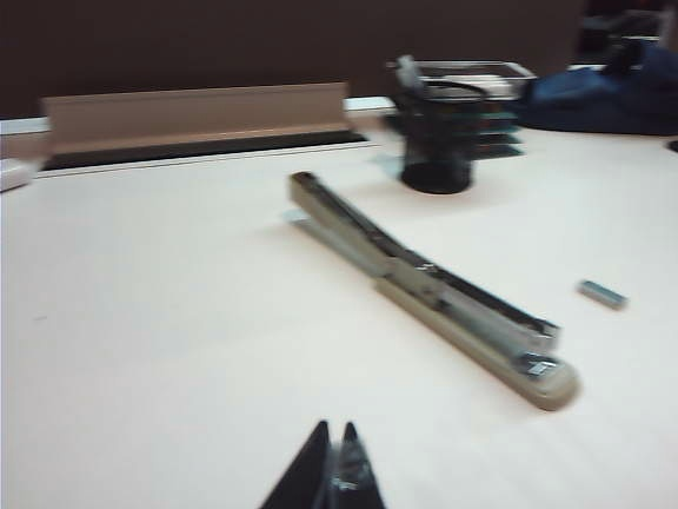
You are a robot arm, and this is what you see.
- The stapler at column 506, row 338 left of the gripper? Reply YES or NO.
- NO
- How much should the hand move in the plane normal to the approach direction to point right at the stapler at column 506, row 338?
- right: 85 millimeters, down: 153 millimeters
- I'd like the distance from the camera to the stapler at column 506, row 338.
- around 348 millimeters
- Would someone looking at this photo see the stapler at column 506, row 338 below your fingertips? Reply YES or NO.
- NO
